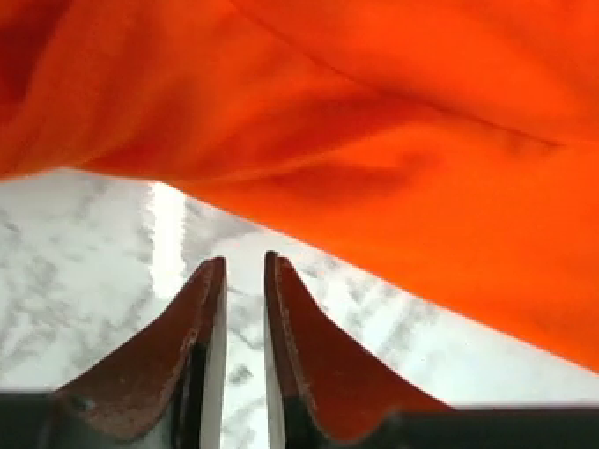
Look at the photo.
1. Point (231, 270) and point (585, 259): which of them is farther from the lens?
point (585, 259)
2. In this image, is point (582, 198) over 11 cm away from the camera? Reply YES or NO.
YES
3. Find the real distance, not the image one, between point (585, 259) and point (41, 138). (Unit: centimetres)
19.1
4. Who's closer to the camera, point (525, 16) or point (41, 138)?
point (41, 138)
5. What's the as-the-crow-flies distance from point (582, 198) to point (231, 270)? (Unit: centimetres)
11.7
6. I'm trying to tell which is farther from the camera, point (122, 66) or point (400, 117).
point (400, 117)
